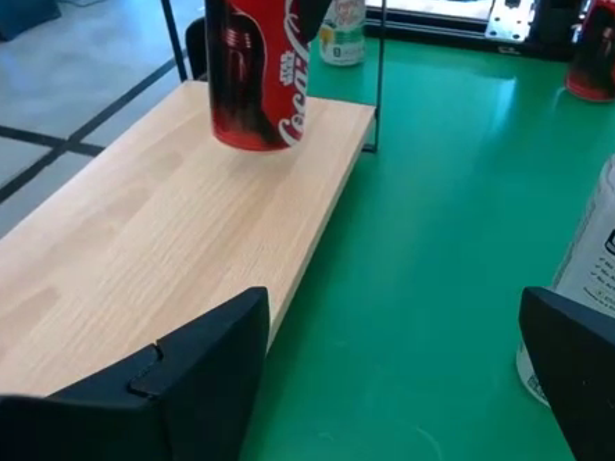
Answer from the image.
Q: i need the depth for the spot at pixel <462, 346>
(in cm) Answer in JSON.
A: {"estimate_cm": 29.7}
Q: Has the spot at pixel <89, 297> got more than 60 cm of space between it and the camera? Answer in JSON.
A: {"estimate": false}
Q: what depth is the spot at pixel <27, 124> at
(in cm) Answer in JSON.
A: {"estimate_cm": 218.2}
Q: Does the camera see the spot at pixel <250, 307> at a greater distance than the spot at pixel <332, 321>? Answer in JSON.
A: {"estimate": false}
